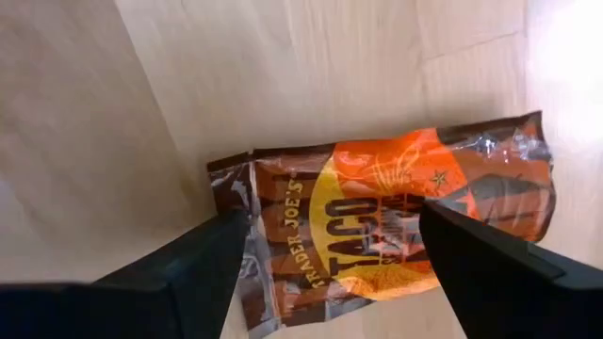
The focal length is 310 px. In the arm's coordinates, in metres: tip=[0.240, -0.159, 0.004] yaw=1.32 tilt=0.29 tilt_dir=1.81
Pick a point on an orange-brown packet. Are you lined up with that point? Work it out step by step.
Orange-brown packet: pixel (396, 217)
Going straight down, the gripper lands at: (324, 214)
Offset right in the picture ≈ 0.028 m
Offset up in the picture ≈ -0.002 m
Picture right, in the arm's axes = (cos(yaw), sin(yaw)) = (cos(1.32), sin(1.32)) = (0.248, 0.969)
Picture up, in the arm's axes = (-sin(yaw), cos(yaw)) = (-0.969, 0.248)
Move = offset right × picture right + offset up × picture up = 0.028 × (0.248, 0.969) + (-0.002) × (-0.969, 0.248) = (0.009, 0.027) m
New position = tip + move = (0.240, -0.159) + (0.009, 0.027) = (0.249, -0.132) m
Length of the move = √(0.009² + 0.027²) = 0.028 m
Lined up (within 0.02 m)? 0.028 ≥ 0.02, so no
